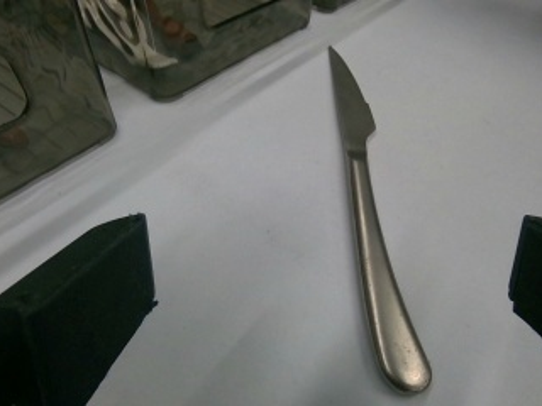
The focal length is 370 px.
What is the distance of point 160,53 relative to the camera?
19.3 cm

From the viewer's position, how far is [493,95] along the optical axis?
0.808 ft

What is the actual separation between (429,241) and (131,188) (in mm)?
140

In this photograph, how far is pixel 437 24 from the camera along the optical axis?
310mm

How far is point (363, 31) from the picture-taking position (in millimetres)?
292

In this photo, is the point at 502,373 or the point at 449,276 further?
the point at 449,276

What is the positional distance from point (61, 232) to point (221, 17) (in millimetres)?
141

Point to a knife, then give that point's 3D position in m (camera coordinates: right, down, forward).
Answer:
(371,246), at (0.044, 0.019, 0.157)

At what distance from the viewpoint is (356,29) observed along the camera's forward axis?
0.960ft

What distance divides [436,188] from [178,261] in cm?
13.2

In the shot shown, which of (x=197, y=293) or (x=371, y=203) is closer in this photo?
(x=197, y=293)

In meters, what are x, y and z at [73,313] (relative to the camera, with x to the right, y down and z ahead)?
(-0.033, 0.018, 0.063)

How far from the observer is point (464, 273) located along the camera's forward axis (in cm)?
15.5

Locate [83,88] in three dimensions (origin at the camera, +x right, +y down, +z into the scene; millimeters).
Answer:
(-82, -50, 168)

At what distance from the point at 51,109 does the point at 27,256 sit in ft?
0.201

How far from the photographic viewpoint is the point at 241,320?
0.453 feet

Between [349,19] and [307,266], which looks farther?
[349,19]

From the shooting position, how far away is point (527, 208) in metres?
0.181
